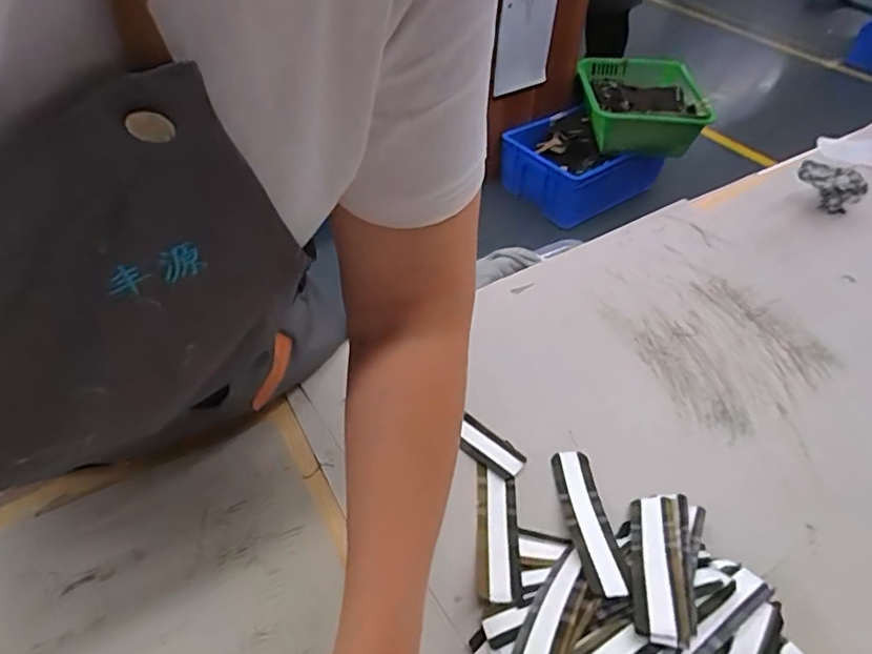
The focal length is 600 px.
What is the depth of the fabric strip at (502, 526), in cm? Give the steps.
Edge pixels: (489, 469), (498, 606)
Physical span ~ 10.7 cm
Span in pixels = sqrt((498 - 489)**2 + (606 - 469)**2) = 137 px
Depth = focal length * physical span / span in pixels = 600 * 10.7 / 137 = 46.9 cm
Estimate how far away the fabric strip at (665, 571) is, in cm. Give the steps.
Edge pixels: (655, 495), (665, 647)
Physical span ~ 10.8 cm
Span in pixels = sqrt((665 - 655)**2 + (647 - 495)**2) = 152 px
Depth = focal length * physical span / span in pixels = 600 * 10.8 / 152 = 42.6 cm
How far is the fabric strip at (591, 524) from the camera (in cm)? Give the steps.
Edge pixels: (563, 452), (617, 599)
Physical span ~ 12.1 cm
Span in pixels = sqrt((617 - 563)**2 + (599 - 452)**2) = 157 px
Depth = focal length * physical span / span in pixels = 600 * 12.1 / 157 = 46.2 cm
